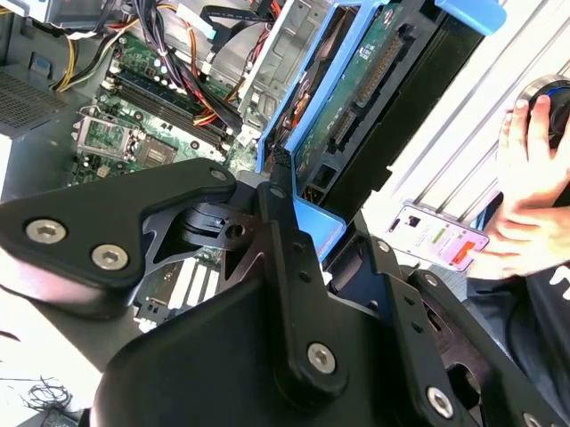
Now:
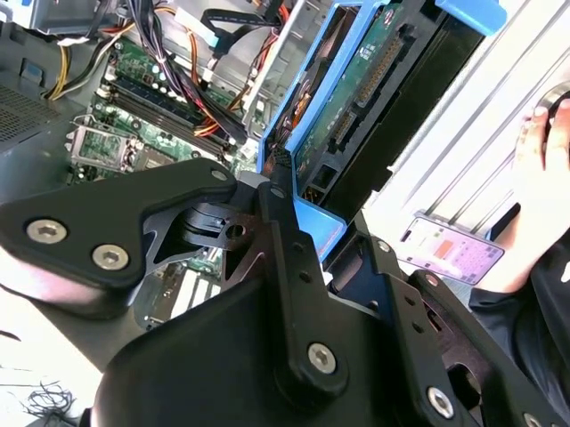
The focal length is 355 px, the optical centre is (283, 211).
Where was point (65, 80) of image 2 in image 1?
[72, 73]
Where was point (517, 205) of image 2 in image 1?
[501, 194]
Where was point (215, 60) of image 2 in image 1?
[213, 54]
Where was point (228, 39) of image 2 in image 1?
[225, 33]
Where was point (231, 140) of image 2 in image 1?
[228, 130]
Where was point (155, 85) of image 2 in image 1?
[157, 78]
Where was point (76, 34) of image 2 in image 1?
[83, 29]
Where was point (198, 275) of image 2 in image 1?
[196, 261]
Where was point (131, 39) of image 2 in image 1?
[134, 35]
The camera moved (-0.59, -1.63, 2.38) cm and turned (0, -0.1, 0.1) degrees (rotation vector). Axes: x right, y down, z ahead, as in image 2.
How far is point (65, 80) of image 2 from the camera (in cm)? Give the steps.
Same point in image 1: (72, 73)
Lens distortion: small
Corrected for the turn = (72, 73) rotated by (0, 0.1, -0.1) degrees = (73, 74)
Shift in x = 73 - 65 = 8 px, too small to triangulate
Depth by eye ≈ 38.4 cm
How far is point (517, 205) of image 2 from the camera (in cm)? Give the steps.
Same point in image 1: (501, 194)
Lens distortion: small
Corrected for the turn = (501, 194) rotated by (0, 0.1, -0.1) degrees = (502, 194)
Shift in x = 502 - 517 = -15 px
Pixels from centre = 502 - 283 = 219 px
Depth = (focal length · move right - pixels from centre · move ahead) / shift = (355 · (-0.59) - 219 · 2.38) / (-15) = (-209.45 - 521.22) / (-15) = -730.67 / (-15) = 48.7 cm
